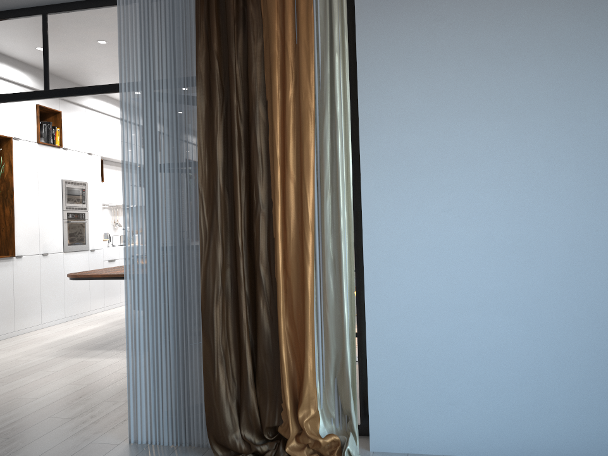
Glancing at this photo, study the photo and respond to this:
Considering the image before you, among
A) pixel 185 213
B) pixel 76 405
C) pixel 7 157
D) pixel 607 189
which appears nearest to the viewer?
pixel 607 189

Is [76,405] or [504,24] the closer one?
[504,24]

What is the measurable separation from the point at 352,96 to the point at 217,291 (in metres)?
1.34

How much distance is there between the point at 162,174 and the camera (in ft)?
10.4

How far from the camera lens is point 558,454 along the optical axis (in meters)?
2.82

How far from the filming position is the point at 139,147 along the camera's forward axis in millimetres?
3234

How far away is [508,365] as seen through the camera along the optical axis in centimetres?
286

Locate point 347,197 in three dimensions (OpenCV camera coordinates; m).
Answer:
(0.23, -0.16, 2.97)

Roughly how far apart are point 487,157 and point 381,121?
1.90ft

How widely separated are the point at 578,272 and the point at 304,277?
1.37m

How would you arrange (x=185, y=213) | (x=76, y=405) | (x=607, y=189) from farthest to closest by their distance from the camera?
1. (x=76, y=405)
2. (x=185, y=213)
3. (x=607, y=189)

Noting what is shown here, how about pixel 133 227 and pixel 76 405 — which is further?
pixel 76 405

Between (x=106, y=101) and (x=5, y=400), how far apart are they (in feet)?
18.7

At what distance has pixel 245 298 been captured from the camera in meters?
2.97

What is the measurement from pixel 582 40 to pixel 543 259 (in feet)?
3.63

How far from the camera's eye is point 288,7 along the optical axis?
299 cm

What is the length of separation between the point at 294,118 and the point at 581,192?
4.92 ft

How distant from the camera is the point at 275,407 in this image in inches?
117

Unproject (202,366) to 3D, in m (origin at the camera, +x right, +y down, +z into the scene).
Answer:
(-0.56, 0.77, 3.13)

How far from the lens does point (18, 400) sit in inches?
162

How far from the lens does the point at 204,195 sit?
9.80ft

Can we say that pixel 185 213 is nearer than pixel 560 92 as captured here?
No

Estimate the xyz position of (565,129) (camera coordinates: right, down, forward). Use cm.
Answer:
(130, -49, 280)
